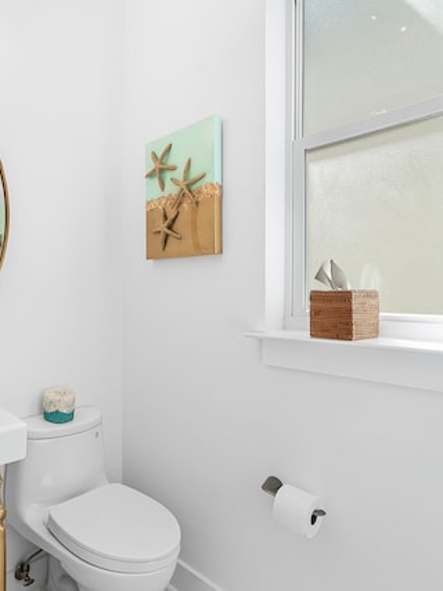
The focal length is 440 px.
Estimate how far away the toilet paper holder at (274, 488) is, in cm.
137.8
